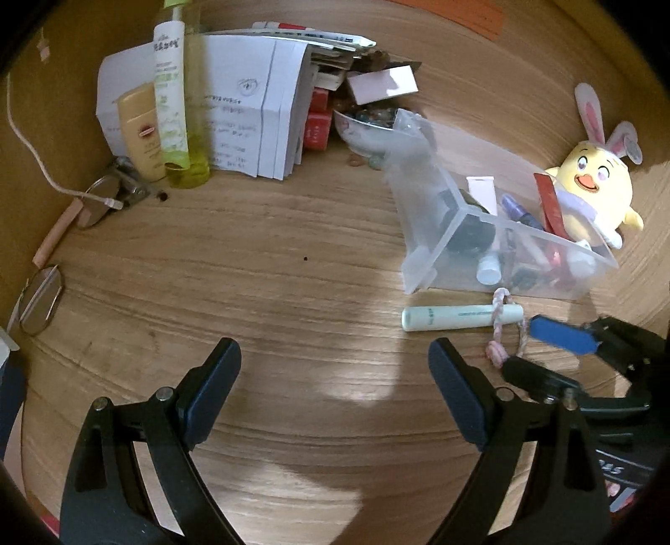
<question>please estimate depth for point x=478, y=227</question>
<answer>12.3 centimetres</answer>
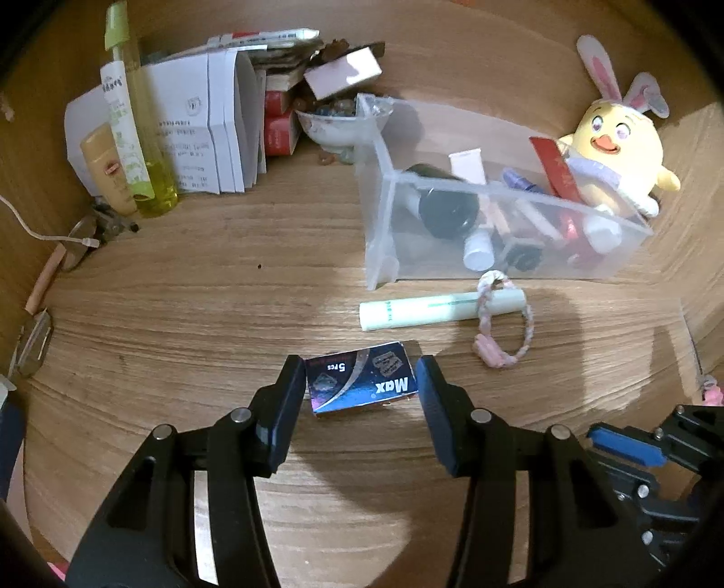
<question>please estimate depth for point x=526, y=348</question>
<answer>14.4 centimetres</answer>
